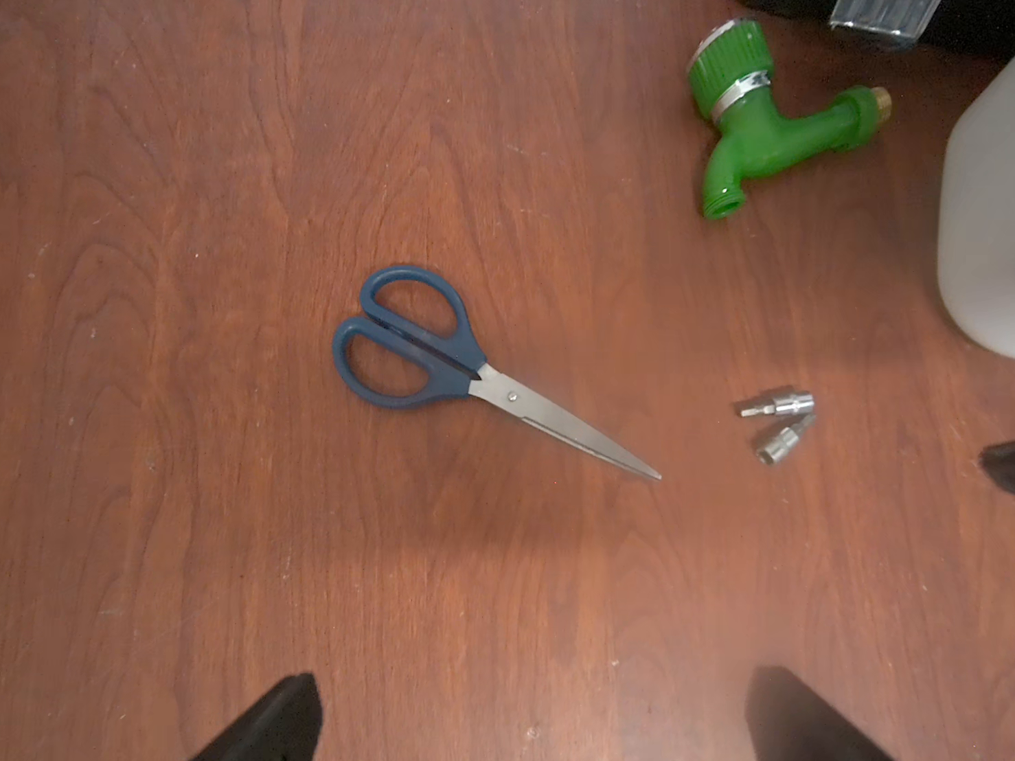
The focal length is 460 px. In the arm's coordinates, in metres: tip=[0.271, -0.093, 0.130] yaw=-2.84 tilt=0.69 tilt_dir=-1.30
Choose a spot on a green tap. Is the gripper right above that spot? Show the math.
Green tap: pixel (766, 141)
Where the gripper would land: (532, 603)
Offset right in the image ≈ 0.119 m
Offset up in the image ≈ 0.210 m
Image right, in the arm's axes = (cos(yaw), sin(yaw)) = (cos(-2.84), sin(-2.84)) = (-0.955, -0.297)
Image up, in the arm's axes = (-sin(yaw), cos(yaw)) = (0.297, -0.955)
Move = offset right × image right + offset up × image up = 0.119 × (-0.955, -0.297) + 0.210 × (0.297, -0.955) = (-0.051, -0.236) m
Target = tip + move = (0.271, -0.093) + (-0.051, -0.236) = (0.220, -0.329) m
Distance to move = √((-0.051)² + (-0.236)²) = 0.241 m
Lined up (within 0.02 m)? 0.241 ≥ 0.02, so no
